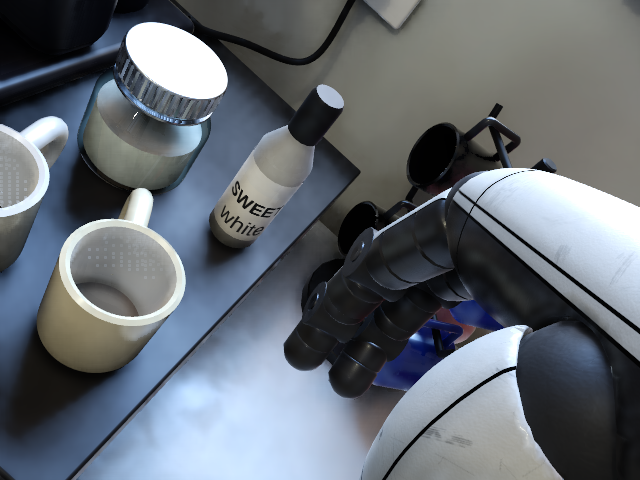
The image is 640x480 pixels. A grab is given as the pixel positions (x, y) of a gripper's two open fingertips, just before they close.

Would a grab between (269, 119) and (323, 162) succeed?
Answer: Yes

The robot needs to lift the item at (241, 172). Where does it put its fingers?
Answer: [[265, 117], [327, 165]]

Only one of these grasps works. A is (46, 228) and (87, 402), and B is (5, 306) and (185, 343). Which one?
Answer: B

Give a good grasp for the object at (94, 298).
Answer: [[24, 265], [179, 342]]

